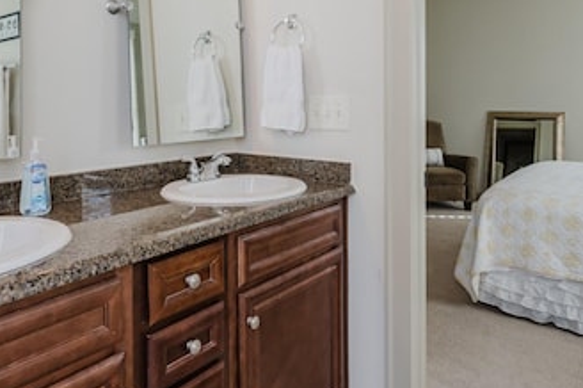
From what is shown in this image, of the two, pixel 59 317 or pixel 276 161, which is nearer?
pixel 59 317

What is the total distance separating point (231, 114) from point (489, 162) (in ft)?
14.5

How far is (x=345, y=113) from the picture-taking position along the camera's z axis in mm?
1821

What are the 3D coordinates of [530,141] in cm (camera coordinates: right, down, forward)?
(255, -61, 549)

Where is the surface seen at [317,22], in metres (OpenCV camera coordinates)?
(0.10, -0.67, 1.83)

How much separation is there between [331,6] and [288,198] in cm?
77

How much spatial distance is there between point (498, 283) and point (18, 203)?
100 inches

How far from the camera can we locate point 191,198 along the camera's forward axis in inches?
59.8

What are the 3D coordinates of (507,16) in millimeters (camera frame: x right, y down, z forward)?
(2394, -1998, 5452)

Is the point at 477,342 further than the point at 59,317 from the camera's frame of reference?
Yes

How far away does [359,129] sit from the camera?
1.80m

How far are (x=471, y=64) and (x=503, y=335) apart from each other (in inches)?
151

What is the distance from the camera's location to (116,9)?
1566 millimetres

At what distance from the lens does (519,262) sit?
284 cm

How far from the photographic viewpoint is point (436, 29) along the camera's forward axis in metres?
5.91

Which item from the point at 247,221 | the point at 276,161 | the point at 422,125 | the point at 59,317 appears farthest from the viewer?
the point at 276,161

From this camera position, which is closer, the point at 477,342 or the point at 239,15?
the point at 239,15

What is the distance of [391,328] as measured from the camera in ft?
5.99

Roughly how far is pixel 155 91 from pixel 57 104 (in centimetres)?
37

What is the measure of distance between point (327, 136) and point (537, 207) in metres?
1.52

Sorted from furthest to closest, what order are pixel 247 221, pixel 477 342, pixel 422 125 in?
pixel 477 342, pixel 422 125, pixel 247 221

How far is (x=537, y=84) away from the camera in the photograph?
5.41m

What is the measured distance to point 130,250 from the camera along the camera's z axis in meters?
1.06
